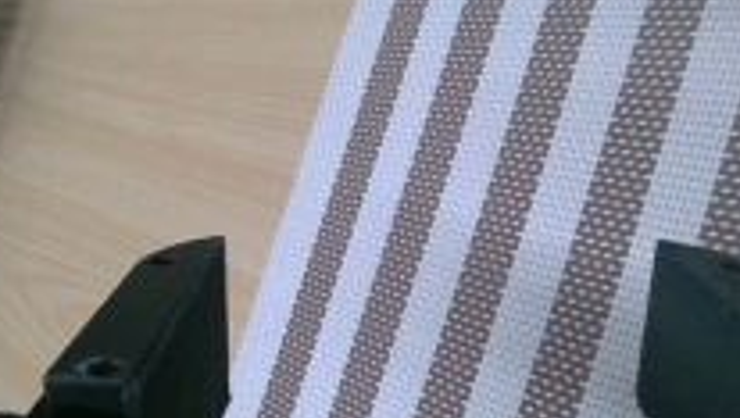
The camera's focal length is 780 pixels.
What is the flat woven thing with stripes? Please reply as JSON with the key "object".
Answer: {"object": "woven mat"}
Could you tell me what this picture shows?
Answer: A close view from a gripper, with its two dark jaws at the lower edges, looking at a striped woven mat on a light wood-grain surface.
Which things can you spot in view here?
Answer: I can see a striped woven mat, a light wood-grain surface and two dark gripper jaws.
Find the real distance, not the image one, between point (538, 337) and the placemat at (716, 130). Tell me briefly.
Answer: Roughly 4.9 cm in a straight line.
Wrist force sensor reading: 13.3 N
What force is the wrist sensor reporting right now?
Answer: 13.3 N
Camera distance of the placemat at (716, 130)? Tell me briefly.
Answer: Close to 13.6 cm.
